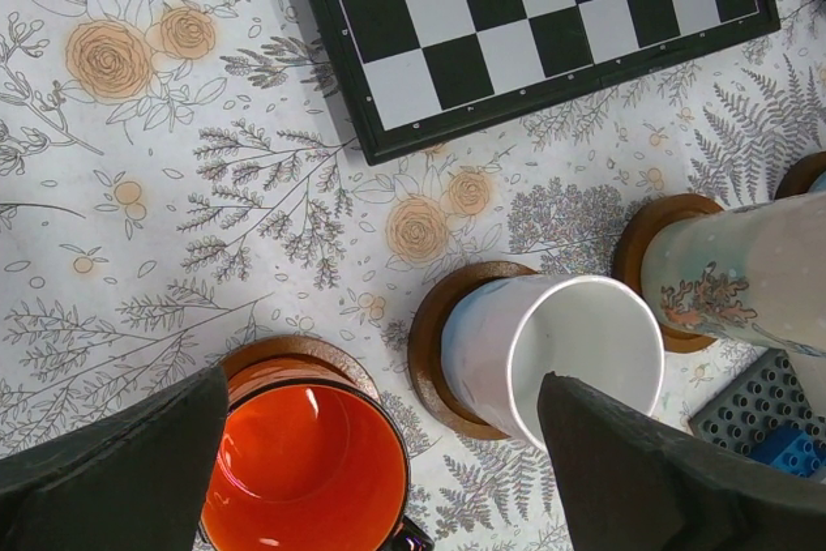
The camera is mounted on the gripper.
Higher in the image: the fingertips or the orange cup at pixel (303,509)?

the fingertips

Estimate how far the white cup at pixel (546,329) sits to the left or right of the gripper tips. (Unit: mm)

right by 97

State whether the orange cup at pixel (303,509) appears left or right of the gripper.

left

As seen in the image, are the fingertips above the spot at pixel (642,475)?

yes

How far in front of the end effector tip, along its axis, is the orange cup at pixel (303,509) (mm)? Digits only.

29

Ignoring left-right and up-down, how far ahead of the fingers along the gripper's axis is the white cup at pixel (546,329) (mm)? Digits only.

137

